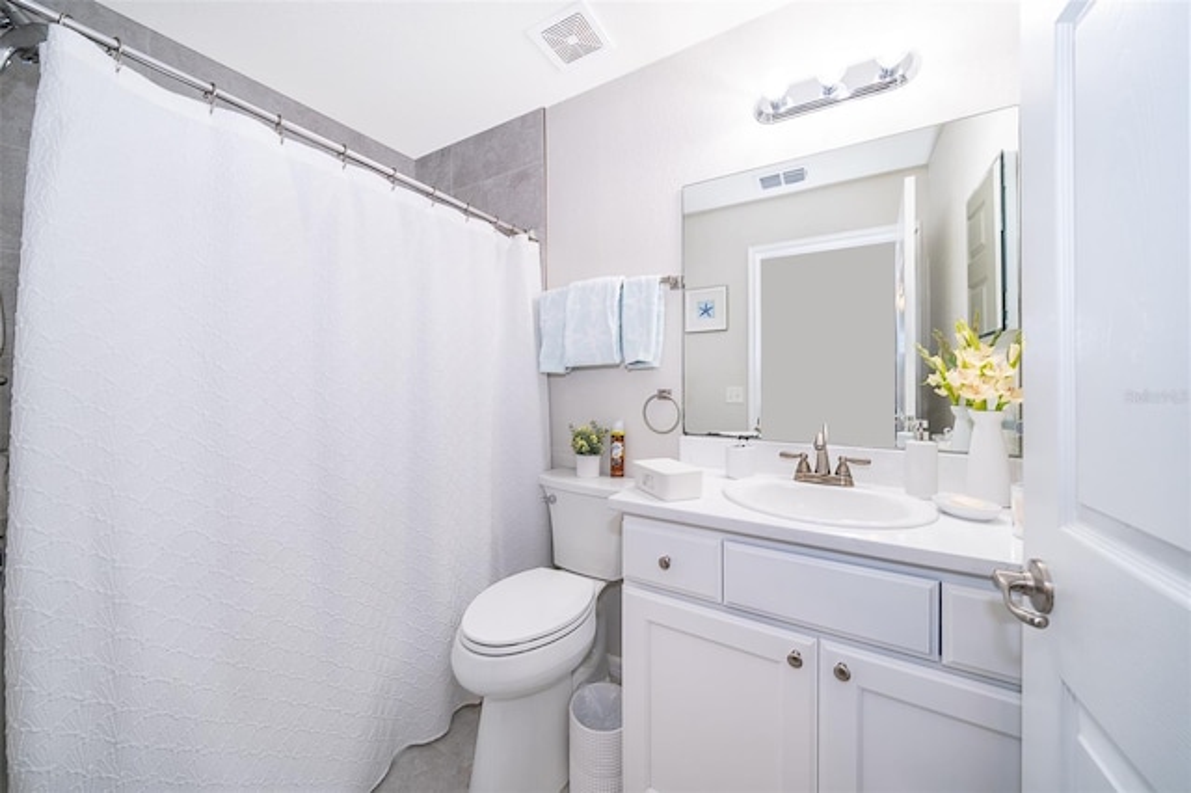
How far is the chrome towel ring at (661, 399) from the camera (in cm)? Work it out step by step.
Edge pixels: (661, 388), (661, 435)
True size ≈ 17.2 cm
Size in the image = 435 - 388 = 47 px
Focal length ≈ 430 px
Distance from the camera = focal length * true size / size in the image = 430 * 17.2 / 47 = 157.4 cm
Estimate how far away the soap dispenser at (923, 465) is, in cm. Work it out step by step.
Edge pixels: (921, 421), (921, 498)
True size ≈ 19.0 cm
Size in the image = 498 - 421 = 77 px
Distance from the camera = focal length * true size / size in the image = 430 * 19.0 / 77 = 106.1 cm
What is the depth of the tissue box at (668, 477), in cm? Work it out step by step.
Edge pixels: (633, 478), (703, 482)
True size ≈ 17.7 cm
Size in the image = sqrt((703 - 633)^2 + (482 - 478)^2) = 70 px
Distance from the camera = focal length * true size / size in the image = 430 * 17.7 / 70 = 108.7 cm
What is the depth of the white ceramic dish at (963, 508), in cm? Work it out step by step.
Edge pixels: (933, 499), (1001, 516)
True size ≈ 14.6 cm
Size in the image = sqrt((1001 - 933)^2 + (516 - 499)^2) = 70 px
Distance from the camera = focal length * true size / size in the image = 430 * 14.6 / 70 = 89.7 cm
